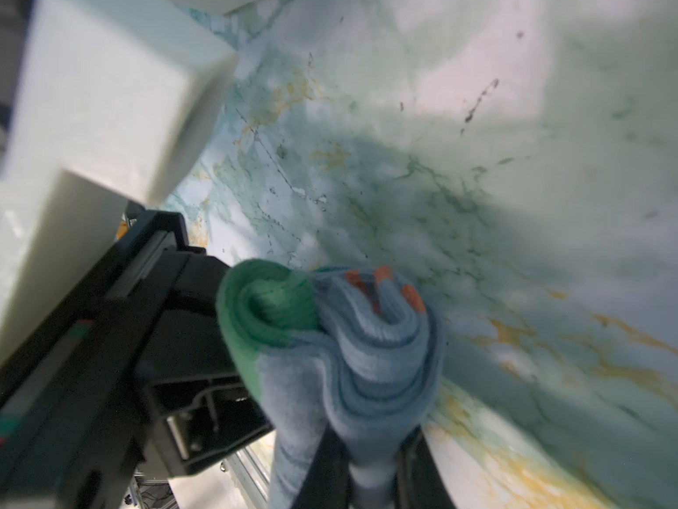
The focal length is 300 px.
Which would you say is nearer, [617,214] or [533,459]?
[617,214]

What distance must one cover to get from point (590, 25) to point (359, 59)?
0.067 m

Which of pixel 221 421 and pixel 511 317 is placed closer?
pixel 511 317

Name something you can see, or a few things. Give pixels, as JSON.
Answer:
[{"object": "rolled socks", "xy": [377, 353]}]

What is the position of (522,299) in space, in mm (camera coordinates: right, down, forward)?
(52, 12, 80)

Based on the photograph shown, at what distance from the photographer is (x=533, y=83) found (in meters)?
0.066

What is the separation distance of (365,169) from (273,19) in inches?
3.17

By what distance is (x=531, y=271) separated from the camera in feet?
0.251

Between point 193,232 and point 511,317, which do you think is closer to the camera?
point 511,317

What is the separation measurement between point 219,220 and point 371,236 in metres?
0.146

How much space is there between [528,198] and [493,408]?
0.065 meters

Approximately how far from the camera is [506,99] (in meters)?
0.071

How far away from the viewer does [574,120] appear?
0.062 meters

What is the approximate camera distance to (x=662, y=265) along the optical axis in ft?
0.186

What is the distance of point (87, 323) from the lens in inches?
3.49

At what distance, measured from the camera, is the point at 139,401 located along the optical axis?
89 millimetres

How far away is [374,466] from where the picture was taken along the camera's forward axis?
0.072 m

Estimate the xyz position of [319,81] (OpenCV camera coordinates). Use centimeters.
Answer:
(-0.7, -6.6, 11.8)
